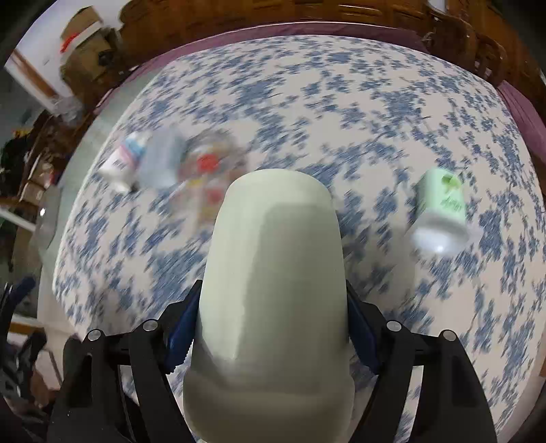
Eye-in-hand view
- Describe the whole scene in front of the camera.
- A table covered with a white cloth with a blue leafy pattern fills most of the view, with a few small objects resting on it. A large pale, rounded object is close to the camera between two black gripper fingers. Wooden furniture and some clutter are visible beyond the table's edges.
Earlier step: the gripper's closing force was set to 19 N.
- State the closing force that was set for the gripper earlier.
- The gripper's closing force was set to 19 N.
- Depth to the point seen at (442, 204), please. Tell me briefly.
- It's about 12.3 cm away.
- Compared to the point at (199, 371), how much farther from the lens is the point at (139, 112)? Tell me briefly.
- About 31.6 cm.
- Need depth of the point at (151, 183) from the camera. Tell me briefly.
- Somewhere near 25.3 cm.
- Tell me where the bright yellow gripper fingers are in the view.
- The gripper fingers are black, not yellow.
